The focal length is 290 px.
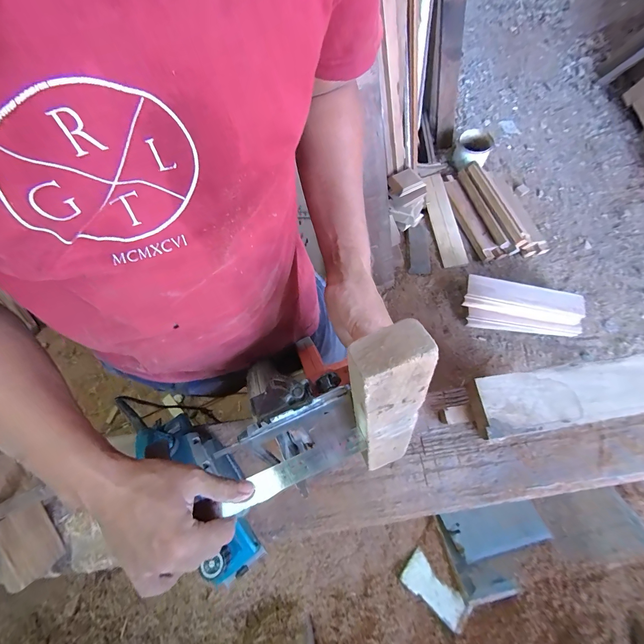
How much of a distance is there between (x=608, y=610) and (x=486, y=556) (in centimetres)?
28.5

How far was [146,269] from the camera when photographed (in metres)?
0.22

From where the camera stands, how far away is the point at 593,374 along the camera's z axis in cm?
53.0

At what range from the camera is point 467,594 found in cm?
81.5

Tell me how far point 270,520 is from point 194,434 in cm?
19.6

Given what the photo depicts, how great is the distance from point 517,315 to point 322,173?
4.109 ft

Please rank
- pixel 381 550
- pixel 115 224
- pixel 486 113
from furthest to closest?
pixel 486 113 → pixel 381 550 → pixel 115 224

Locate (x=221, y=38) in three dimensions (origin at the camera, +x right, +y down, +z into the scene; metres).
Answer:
(-0.052, -0.146, 0.151)

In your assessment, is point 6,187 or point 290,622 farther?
point 290,622

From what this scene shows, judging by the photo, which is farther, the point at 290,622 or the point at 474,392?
the point at 290,622

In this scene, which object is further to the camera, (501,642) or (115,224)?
(501,642)

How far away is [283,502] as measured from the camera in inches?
20.24

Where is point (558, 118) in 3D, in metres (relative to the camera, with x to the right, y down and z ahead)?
(1.623, -1.400, 2.017)

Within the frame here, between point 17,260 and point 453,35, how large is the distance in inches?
72.62

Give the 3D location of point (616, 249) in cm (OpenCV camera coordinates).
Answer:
(150.0, -36.6, 149.2)

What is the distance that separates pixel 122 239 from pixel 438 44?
6.098ft

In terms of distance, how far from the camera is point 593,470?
1.715 feet

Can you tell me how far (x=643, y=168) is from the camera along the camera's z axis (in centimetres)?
160.7

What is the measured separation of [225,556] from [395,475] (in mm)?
296

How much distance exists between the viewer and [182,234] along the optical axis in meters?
0.22

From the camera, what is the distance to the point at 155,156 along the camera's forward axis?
0.18 m

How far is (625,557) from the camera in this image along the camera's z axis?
84.0cm

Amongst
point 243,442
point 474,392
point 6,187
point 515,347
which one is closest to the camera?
point 6,187
